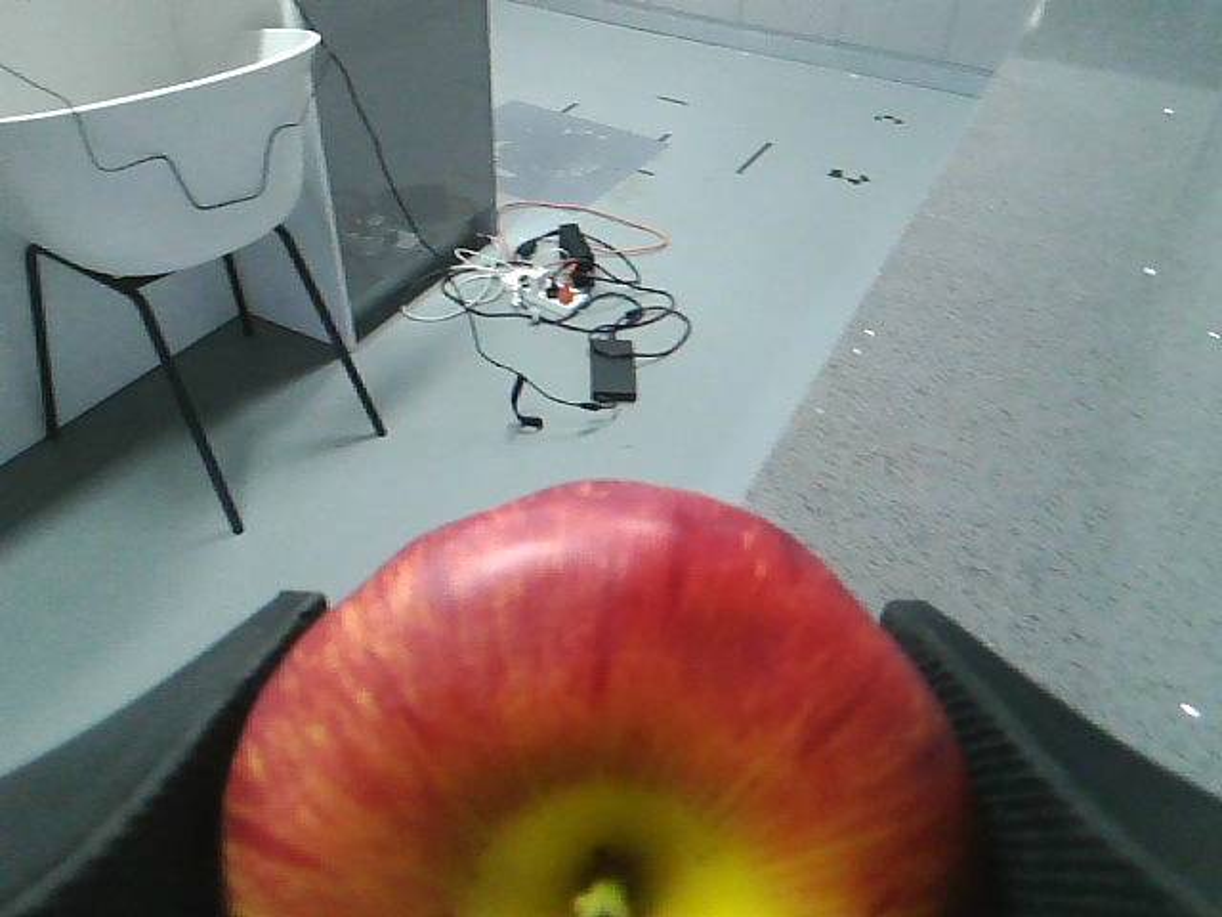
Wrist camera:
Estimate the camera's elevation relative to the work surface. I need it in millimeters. 421
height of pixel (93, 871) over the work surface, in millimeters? 347
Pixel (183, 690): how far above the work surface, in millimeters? 337
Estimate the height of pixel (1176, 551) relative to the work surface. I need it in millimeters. 0
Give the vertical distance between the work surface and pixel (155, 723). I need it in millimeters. 341
